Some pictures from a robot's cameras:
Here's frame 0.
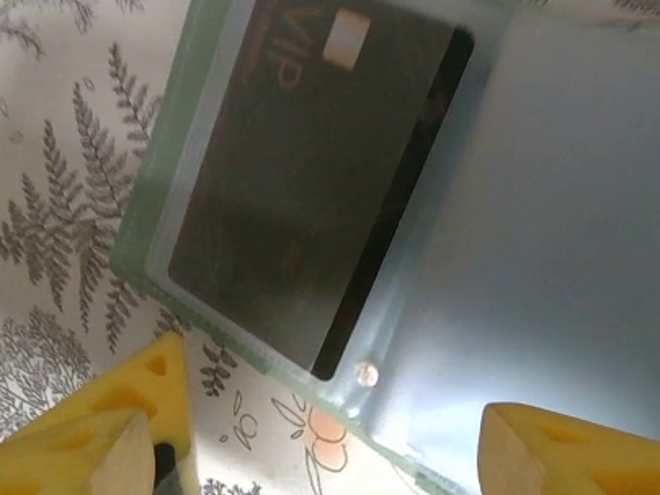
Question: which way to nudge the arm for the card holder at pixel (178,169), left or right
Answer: left

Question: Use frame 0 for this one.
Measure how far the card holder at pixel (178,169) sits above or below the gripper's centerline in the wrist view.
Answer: up by 0.5 cm

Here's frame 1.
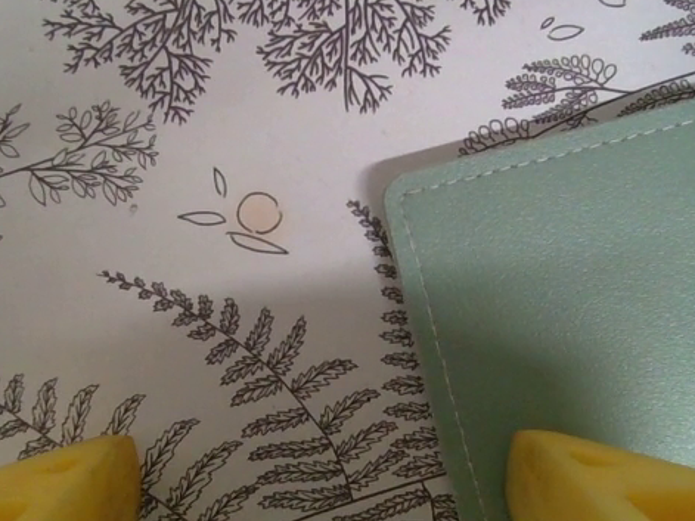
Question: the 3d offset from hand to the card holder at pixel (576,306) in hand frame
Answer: right by 4.0 cm / up by 2.3 cm / forward by 0.9 cm

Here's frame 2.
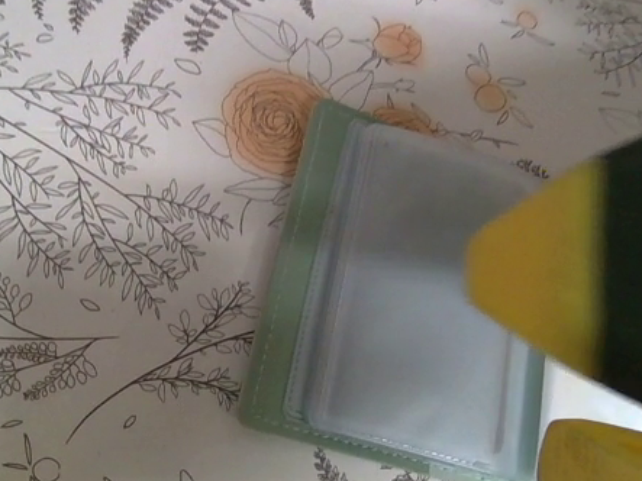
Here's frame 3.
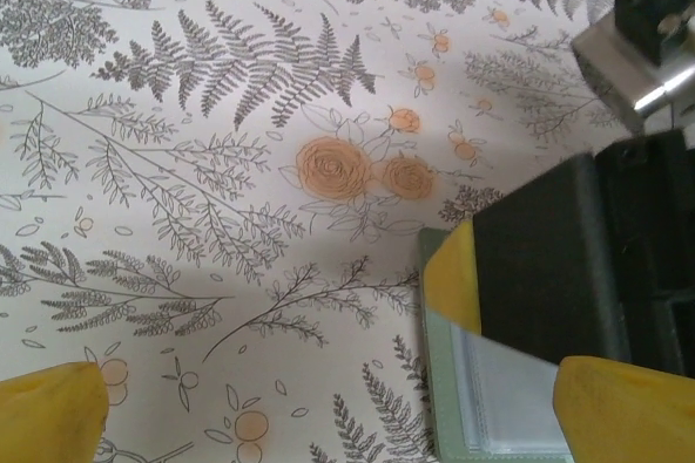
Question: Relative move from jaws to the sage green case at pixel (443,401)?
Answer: right by 4.8 cm / down by 8.2 cm / forward by 6.8 cm

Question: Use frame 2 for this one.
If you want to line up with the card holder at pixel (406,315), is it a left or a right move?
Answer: right

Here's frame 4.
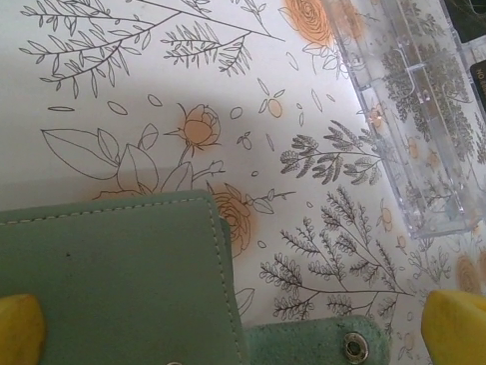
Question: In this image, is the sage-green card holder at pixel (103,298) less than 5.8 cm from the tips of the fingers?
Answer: yes

